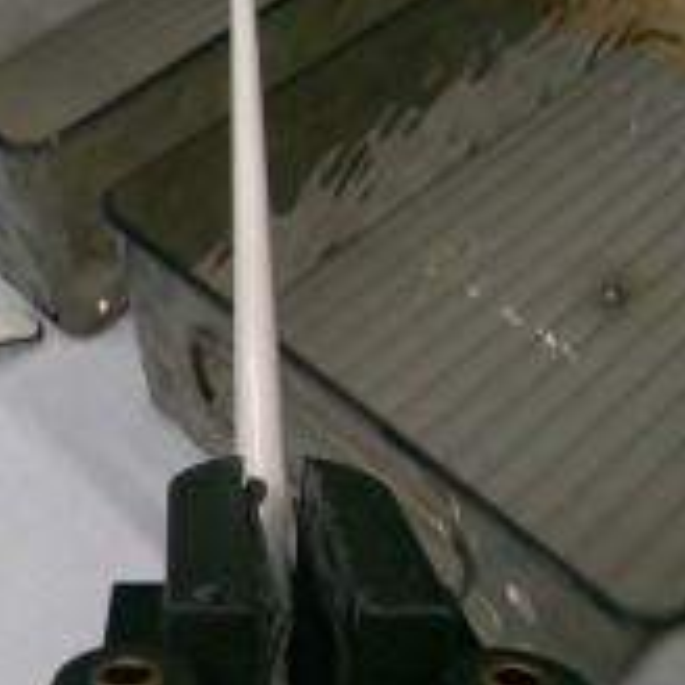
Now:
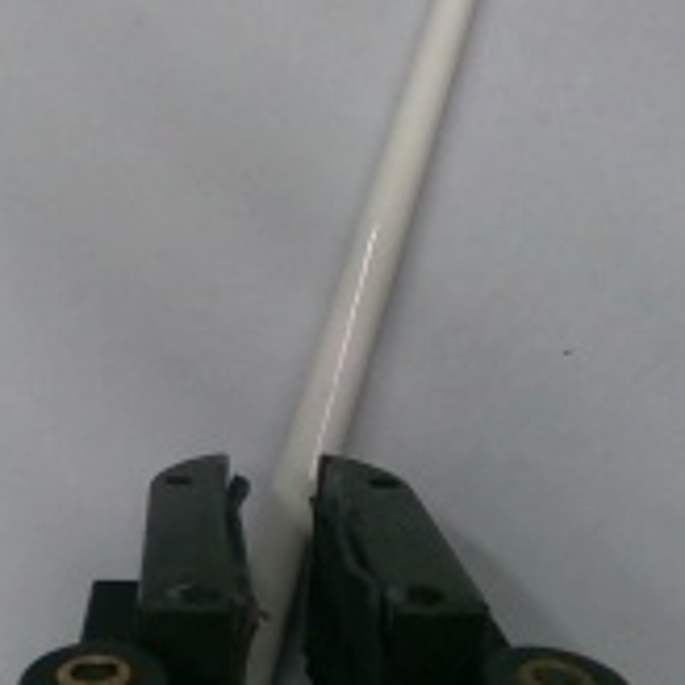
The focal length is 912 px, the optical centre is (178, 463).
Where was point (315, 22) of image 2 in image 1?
out of view
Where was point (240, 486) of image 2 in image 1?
on the gripper
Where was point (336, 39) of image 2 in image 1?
out of view
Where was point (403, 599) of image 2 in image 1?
on the gripper
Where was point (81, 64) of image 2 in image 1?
out of view
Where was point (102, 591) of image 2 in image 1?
on the gripper
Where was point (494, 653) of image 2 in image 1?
on the gripper
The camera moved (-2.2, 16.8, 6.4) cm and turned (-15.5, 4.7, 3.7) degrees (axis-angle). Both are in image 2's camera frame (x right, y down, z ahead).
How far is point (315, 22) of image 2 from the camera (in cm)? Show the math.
Match in image 1: out of view, so can't triangulate
Estimated depth ≈ 13.5 cm
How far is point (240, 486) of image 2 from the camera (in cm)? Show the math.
Match in image 1: it moves with the camera, so can't triangulate
Estimated depth ≈ 9.7 cm
